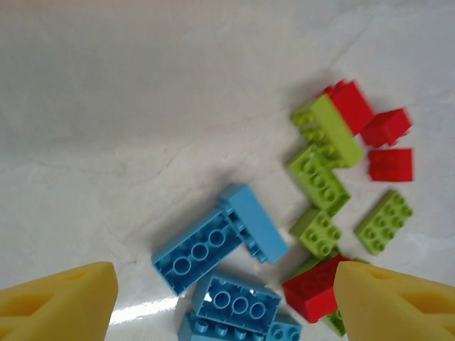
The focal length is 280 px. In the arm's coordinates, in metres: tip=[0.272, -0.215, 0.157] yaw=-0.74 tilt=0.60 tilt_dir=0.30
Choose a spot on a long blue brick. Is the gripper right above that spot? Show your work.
Long blue brick: at (196, 250)
Where the gripper would land: (168, 225)
Offset right in the picture ≈ 0.018 m
Offset up in the picture ≈ -0.017 m
Picture right, in the arm's axes = (cos(yaw), sin(yaw)) = (cos(-0.74), sin(-0.74)) = (0.738, -0.674)
Picture up, in the arm's axes = (-sin(yaw), cos(yaw)) = (0.674, 0.738)
Move = offset right × picture right + offset up × picture up = 0.018 × (0.738, -0.674) + (-0.017) × (0.674, 0.738) = (0.002, -0.025) m
Target = tip + move = (0.272, -0.215) + (0.002, -0.025) = (0.274, -0.240) m
Length of the move = √(0.002² + (-0.025)²) = 0.025 m
Lined up (within 0.02 m)? 0.025 ≥ 0.02, so no
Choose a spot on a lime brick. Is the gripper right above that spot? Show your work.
Lime brick: at (387, 217)
Where the gripper would land: (168, 225)
Offset right in the picture ≈ 0.212 m
Offset up in the picture ≈ 0.000 m
Picture right, in the arm's axes = (cos(yaw), sin(yaw)) = (cos(-0.74), sin(-0.74)) = (0.738, -0.674)
Picture up, in the arm's axes = (-sin(yaw), cos(yaw)) = (0.674, 0.738)
Move = offset right × picture right + offset up × picture up = 0.212 × (0.738, -0.674) + 0.000 × (0.674, 0.738) = (0.156, -0.143) m
Target = tip + move = (0.272, -0.215) + (0.156, -0.143) = (0.428, -0.358) m
Length of the move = √(0.156² + (-0.143)²) = 0.212 m
Lined up (within 0.02 m)? 0.212 ≥ 0.02, so no
